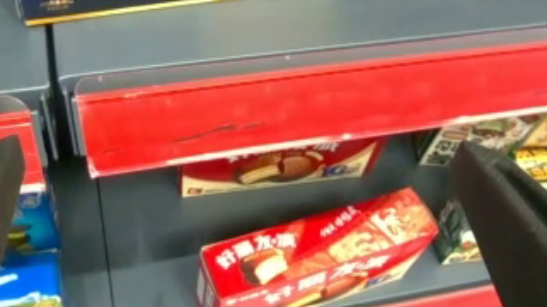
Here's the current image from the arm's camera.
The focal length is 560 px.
<question>From this vantage point, how far off is the surface at (408, 169)?
Options: 70.8 cm | 148.9 cm</question>
<answer>70.8 cm</answer>
<question>The surface at (418, 290) is how far from the camera?
Options: 31.5 cm | 121.9 cm | 61.9 cm</question>
<answer>61.9 cm</answer>
<question>How far is the surface at (109, 195) from where the picture was taken?
Options: 62.8 cm | 19.3 cm | 42.4 cm | 28.6 cm</question>
<answer>62.8 cm</answer>
<question>Q: distance between the surface at (418, 290) and the surface at (224, 169)?
Options: 50.7 cm | 12.1 cm | 24.8 cm | 5.9 cm</question>
<answer>24.8 cm</answer>
<question>How far off is the surface at (397, 176) from whoever took this picture?
Options: 153.1 cm | 335.2 cm | 69.9 cm</question>
<answer>69.9 cm</answer>
